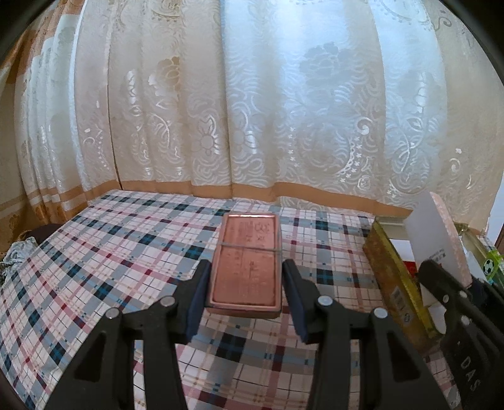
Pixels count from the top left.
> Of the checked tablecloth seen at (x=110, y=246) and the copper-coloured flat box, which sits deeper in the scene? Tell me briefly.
The checked tablecloth, I'd say.
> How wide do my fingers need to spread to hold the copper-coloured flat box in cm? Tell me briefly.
Somewhere near 4cm.
